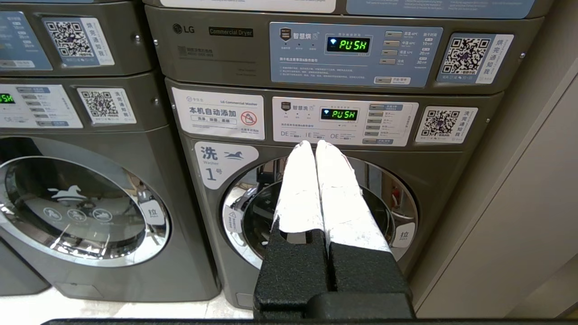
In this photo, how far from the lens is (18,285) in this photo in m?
1.165

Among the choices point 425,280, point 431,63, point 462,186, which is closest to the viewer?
point 431,63

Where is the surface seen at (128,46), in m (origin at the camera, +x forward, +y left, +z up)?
(0.558, 0.308, 0.222)

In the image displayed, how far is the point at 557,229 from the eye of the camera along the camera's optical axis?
0.728 m

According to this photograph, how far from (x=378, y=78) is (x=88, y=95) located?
23.01 inches

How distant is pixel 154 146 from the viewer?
705 mm

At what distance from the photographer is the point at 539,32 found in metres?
0.520

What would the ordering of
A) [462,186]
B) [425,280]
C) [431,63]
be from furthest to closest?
[425,280]
[462,186]
[431,63]

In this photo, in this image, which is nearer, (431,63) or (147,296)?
(431,63)

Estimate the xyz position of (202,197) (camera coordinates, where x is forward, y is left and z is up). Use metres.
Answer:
(0.787, 0.235, -0.091)

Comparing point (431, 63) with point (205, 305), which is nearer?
point (431, 63)

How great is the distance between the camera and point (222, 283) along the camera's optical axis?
112.0cm

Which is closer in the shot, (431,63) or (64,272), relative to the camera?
(431,63)

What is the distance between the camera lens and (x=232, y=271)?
100.7 cm

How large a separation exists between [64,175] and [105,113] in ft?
0.887

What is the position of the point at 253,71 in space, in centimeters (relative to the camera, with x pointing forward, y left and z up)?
(53.2, 6.7, 16.4)

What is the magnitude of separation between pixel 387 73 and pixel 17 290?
1.590 meters

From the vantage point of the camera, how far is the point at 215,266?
111.7 centimetres

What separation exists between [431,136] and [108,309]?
135.7 centimetres

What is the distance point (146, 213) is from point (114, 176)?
0.477ft

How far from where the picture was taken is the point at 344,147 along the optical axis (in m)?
0.624

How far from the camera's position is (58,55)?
0.553 meters

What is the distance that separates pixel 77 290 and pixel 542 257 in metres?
1.587
